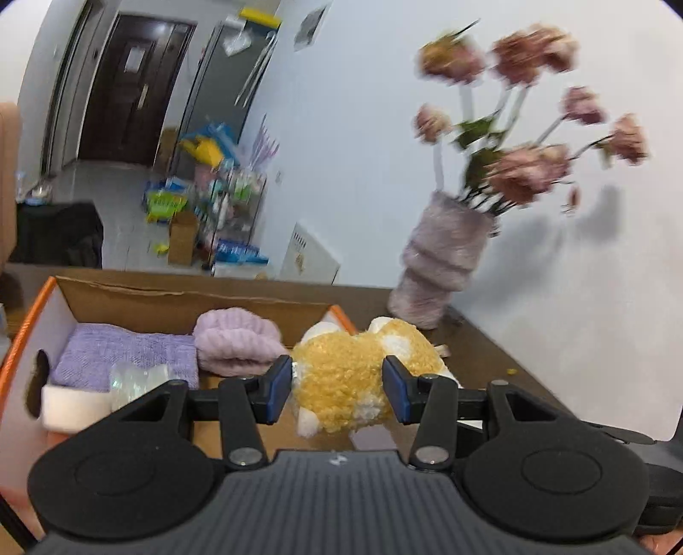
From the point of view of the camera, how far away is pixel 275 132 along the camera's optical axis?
1827 mm

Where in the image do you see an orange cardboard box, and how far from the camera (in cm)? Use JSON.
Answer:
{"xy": [183, 294], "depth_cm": 29.7}

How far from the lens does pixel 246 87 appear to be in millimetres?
2278

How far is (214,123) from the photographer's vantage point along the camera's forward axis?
2.317m

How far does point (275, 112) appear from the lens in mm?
1885

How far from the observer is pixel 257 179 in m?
1.797

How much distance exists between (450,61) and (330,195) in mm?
1060

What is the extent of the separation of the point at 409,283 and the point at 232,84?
8.499 feet

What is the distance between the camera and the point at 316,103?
143.7 cm

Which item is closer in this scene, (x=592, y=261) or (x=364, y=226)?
(x=592, y=261)

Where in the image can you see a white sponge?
(71, 403)

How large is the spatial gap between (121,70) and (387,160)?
13.485 ft

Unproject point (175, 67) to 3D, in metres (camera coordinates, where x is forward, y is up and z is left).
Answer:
(3.013, 2.840, 2.150)

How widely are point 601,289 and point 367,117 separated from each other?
0.990m

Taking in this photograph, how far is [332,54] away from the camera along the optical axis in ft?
4.359

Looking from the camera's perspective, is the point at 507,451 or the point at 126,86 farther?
the point at 126,86

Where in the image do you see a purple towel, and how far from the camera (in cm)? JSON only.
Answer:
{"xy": [127, 354], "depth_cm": 23.1}

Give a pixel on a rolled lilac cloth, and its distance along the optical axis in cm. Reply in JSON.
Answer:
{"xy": [237, 341], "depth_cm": 29.4}

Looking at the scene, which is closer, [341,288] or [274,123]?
[341,288]

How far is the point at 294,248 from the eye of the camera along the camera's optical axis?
1.449 meters

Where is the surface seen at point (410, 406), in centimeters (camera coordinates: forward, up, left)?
(9.9, -4.1, -2.3)
